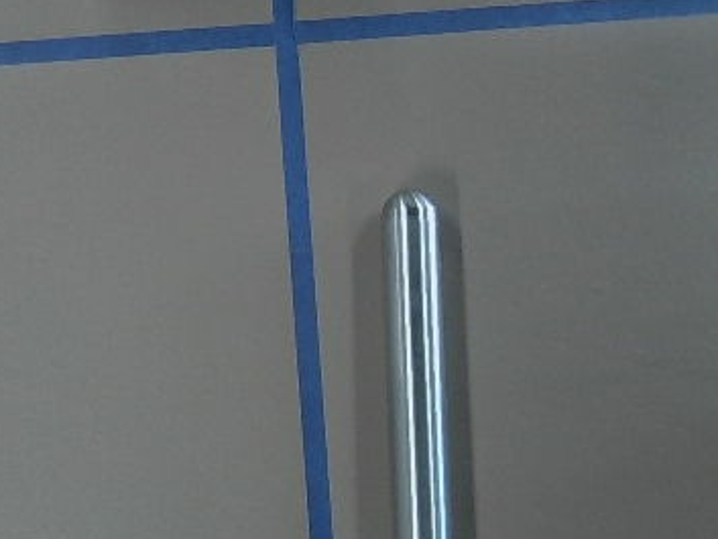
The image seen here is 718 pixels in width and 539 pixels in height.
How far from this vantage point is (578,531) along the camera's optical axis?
41.3 cm

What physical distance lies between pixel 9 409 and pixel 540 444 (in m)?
0.229

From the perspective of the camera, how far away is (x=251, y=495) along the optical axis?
0.403m

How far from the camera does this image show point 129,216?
40.2 cm

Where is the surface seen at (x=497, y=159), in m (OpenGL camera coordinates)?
(0.059, 0.047, -0.413)

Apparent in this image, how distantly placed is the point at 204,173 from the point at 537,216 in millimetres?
144

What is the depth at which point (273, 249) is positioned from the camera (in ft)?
1.332

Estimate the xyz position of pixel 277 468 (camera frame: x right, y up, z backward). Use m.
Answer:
(-0.035, -0.086, -0.404)

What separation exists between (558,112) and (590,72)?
0.073 feet

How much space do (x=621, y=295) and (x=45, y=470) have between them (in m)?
0.259

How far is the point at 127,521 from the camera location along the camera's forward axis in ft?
1.311

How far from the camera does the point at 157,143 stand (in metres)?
0.403

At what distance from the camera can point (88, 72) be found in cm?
40.2

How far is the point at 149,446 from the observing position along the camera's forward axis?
1.315ft

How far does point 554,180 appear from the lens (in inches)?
16.33

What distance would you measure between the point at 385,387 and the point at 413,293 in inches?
1.74

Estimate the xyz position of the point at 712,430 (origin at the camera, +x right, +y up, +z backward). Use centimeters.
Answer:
(15.1, -6.9, -41.8)

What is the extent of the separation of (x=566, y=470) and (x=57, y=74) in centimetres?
27.8
